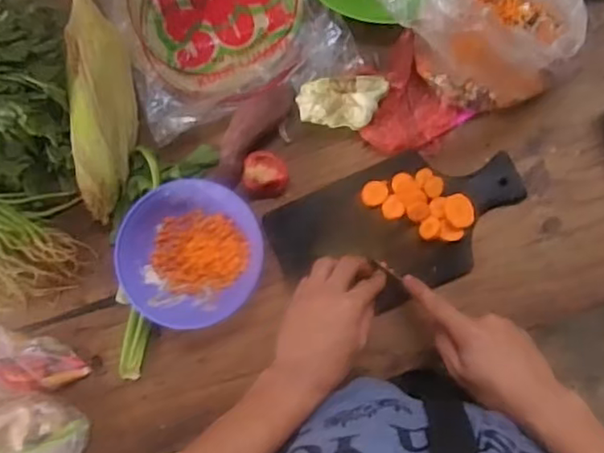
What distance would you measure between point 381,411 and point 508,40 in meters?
0.339

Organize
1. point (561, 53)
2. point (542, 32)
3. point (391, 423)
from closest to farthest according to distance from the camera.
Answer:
1. point (391, 423)
2. point (561, 53)
3. point (542, 32)

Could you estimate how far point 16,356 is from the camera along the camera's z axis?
0.630 meters

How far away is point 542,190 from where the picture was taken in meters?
0.647

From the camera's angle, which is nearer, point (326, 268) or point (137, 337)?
point (326, 268)

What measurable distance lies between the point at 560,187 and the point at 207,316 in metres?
0.399

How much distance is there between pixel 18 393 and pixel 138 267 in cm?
18.5

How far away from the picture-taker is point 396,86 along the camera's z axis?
666mm

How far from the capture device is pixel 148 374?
659mm

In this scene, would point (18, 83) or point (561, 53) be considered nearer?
point (561, 53)

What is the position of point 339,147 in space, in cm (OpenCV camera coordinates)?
(4.2, -8.7, 67.1)

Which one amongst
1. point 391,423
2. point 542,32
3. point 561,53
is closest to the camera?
point 391,423

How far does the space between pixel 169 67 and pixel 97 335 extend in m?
0.310

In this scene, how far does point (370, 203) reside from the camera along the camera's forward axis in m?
0.644

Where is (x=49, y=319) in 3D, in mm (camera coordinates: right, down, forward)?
(-278, 101, 679)

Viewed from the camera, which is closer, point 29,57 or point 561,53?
point 561,53

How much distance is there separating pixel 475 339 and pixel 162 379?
332 mm

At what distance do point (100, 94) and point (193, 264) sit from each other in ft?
0.676

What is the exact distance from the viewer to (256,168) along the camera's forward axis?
65.0 centimetres

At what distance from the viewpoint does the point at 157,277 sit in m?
0.660

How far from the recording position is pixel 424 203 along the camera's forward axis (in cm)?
63.1

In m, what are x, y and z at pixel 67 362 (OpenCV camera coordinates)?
(-0.249, 0.143, 0.653)

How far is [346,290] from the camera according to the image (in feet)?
1.840
